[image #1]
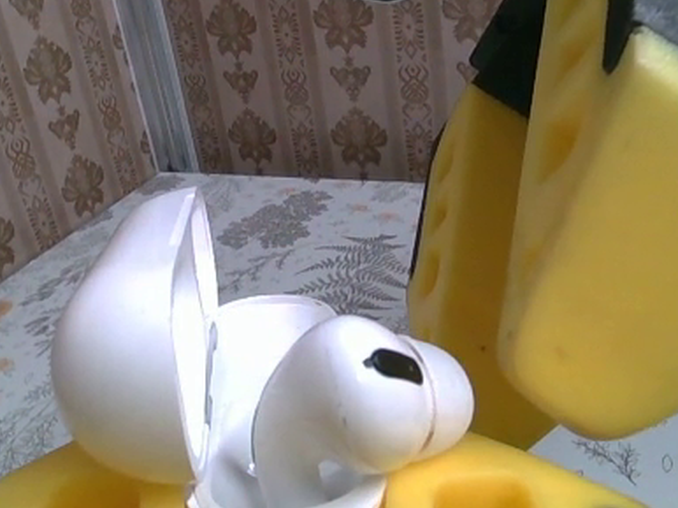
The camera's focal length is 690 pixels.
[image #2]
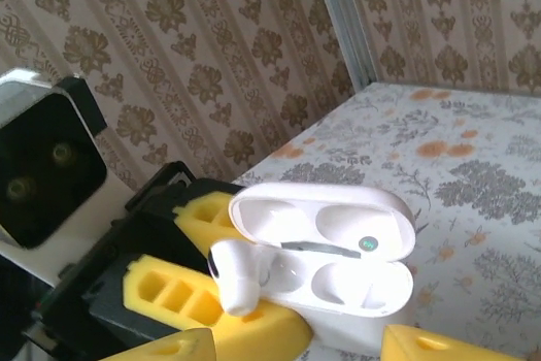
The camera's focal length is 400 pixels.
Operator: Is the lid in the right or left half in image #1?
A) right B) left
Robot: B
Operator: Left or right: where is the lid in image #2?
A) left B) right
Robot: B
